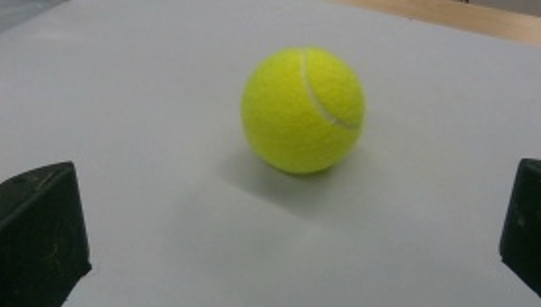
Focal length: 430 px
### The ball seen at x=301, y=112 closer than 10 centimetres to the lens?
No.

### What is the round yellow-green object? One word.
Ball

### Depth check: which is nearer the camera, the surface at x=334, y=210 or the surface at x=219, y=280?
The surface at x=219, y=280.

### Distance between the surface at x=190, y=36 and the ball seen at x=301, y=112 please
Approx. 19.9 centimetres.

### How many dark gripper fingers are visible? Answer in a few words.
Two

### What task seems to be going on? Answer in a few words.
Picking up a tennis ball

